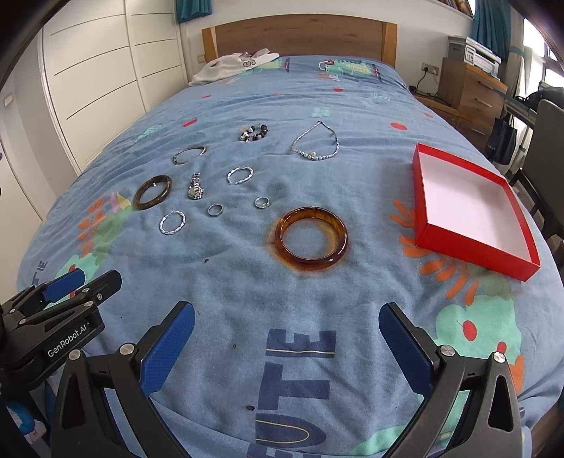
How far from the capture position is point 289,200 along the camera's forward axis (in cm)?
26.2

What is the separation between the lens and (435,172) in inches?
11.93

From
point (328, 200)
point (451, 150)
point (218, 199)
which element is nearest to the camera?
point (328, 200)

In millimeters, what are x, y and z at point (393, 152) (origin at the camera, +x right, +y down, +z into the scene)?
(195, -161, 341)

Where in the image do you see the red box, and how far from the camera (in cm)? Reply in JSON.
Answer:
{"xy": [469, 208], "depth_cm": 24.8}

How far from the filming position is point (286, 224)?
0.238 metres

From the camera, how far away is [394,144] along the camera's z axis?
0.361m

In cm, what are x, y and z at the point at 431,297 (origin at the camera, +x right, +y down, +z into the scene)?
(14.4, 5.7, 17.6)

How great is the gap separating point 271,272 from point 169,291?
0.369ft

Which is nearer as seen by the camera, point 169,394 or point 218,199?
point 169,394

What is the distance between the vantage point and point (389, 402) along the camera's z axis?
12.6 centimetres

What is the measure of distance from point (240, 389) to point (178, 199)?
0.264 meters

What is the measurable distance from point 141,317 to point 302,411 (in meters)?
0.182

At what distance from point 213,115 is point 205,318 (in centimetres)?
54.0

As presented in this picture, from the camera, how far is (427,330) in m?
0.158

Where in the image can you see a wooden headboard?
[300,37]

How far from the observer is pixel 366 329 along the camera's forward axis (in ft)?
0.551

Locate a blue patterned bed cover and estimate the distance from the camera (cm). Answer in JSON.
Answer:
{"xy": [247, 282], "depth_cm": 20.2}

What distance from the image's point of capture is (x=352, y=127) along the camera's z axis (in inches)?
16.19

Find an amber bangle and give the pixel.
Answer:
(312,238)

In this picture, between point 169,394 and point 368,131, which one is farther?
point 368,131
